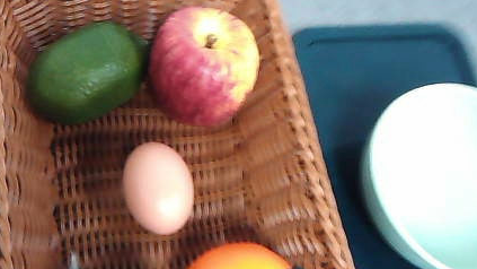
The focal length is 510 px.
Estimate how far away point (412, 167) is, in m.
0.395
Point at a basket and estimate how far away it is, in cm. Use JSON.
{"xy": [51, 175], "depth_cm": 33.3}
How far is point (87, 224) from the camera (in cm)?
33.0
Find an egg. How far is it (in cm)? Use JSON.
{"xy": [158, 189], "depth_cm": 30.7}
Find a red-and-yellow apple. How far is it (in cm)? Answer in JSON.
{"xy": [203, 57], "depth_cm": 30.6}
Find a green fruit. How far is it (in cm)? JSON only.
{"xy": [90, 70], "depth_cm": 30.8}
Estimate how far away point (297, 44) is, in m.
0.416
